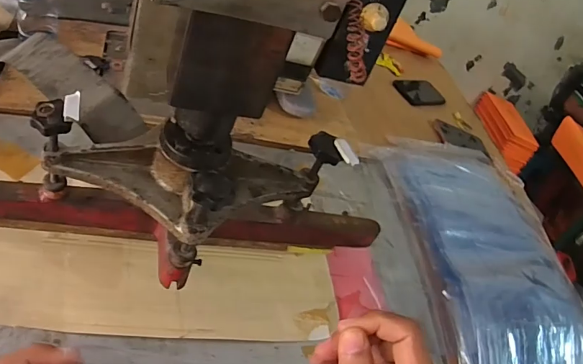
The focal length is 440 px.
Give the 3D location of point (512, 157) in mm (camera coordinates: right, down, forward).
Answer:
(1143, -126, 2045)

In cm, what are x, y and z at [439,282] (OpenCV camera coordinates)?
(22.2, 13.8, 61.1)

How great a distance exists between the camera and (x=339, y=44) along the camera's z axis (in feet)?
1.975

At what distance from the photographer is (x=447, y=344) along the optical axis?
558mm

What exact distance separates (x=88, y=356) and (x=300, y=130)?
0.480 metres

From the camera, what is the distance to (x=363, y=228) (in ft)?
1.698

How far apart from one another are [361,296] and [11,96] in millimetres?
555

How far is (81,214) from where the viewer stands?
382 mm

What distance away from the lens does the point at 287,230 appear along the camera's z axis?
47.1 cm

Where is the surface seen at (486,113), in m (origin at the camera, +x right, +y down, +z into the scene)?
(1.060, -0.355, 2.181)

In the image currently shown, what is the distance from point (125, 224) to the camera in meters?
0.402

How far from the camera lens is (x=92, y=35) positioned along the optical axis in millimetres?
683

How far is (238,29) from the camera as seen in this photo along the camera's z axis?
26.6cm

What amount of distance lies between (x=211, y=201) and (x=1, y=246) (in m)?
0.262

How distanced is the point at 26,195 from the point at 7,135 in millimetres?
190

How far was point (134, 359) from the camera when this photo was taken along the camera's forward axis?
38.0cm
